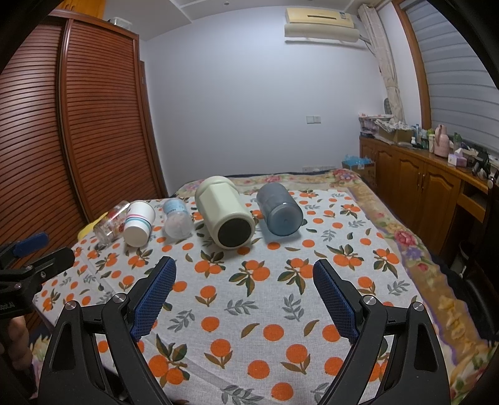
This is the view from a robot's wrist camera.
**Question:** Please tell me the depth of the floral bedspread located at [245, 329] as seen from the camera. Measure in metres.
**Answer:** It's 0.172 m away.

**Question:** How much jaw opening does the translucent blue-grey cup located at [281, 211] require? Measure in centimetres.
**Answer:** It's about 5.8 cm across.

